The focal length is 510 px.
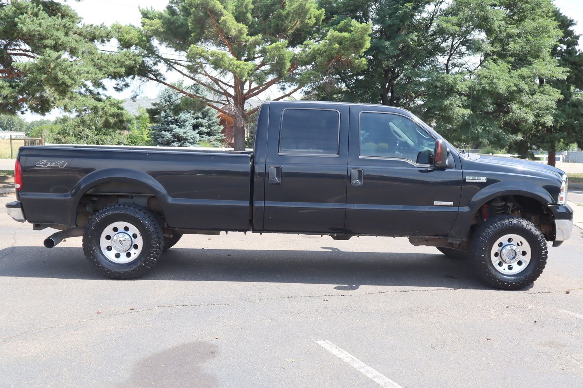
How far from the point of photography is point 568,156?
7594 centimetres

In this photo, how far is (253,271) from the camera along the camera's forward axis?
6.69 meters

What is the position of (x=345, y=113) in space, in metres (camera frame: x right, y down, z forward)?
(0.65, -0.97, 6.16)

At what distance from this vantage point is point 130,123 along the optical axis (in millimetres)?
26719

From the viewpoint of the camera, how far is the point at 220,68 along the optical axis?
83.3ft

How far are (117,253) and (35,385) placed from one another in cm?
280

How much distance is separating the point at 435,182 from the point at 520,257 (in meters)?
1.40

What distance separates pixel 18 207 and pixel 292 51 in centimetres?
2288

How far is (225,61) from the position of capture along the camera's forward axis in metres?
24.2

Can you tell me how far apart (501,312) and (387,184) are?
1845 millimetres

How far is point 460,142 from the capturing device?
1134 inches

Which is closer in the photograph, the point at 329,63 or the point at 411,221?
the point at 411,221

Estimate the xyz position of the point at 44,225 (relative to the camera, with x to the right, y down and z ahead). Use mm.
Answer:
(-3035, 389, 6293)

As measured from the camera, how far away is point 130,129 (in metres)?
48.2

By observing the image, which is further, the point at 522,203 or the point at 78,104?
the point at 78,104

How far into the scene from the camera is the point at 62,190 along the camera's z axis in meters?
6.06

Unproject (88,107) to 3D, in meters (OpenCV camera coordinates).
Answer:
(-8.44, -3.59, 21.28)

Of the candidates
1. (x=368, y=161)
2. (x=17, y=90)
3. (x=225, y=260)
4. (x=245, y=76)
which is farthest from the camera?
(x=245, y=76)

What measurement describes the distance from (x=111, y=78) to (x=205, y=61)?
16.3 ft

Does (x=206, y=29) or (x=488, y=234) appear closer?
(x=488, y=234)

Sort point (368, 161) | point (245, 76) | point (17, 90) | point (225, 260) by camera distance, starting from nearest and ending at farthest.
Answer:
point (368, 161) → point (225, 260) → point (17, 90) → point (245, 76)

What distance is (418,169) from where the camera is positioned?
6.01m

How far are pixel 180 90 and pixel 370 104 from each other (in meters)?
25.8
